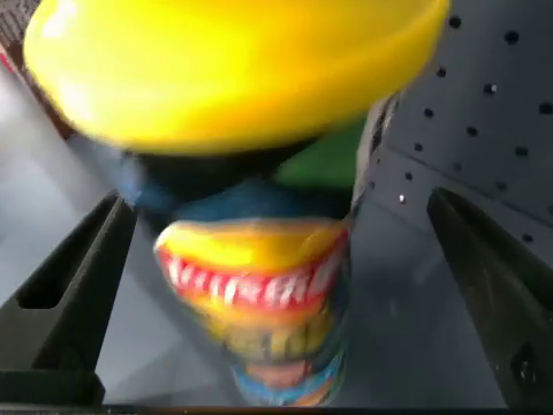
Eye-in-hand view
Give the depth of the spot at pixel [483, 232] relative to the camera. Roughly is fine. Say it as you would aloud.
ten centimetres
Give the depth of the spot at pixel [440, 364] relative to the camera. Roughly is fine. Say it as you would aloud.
twenty-two centimetres
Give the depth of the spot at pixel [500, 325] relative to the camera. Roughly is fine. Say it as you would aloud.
nine centimetres
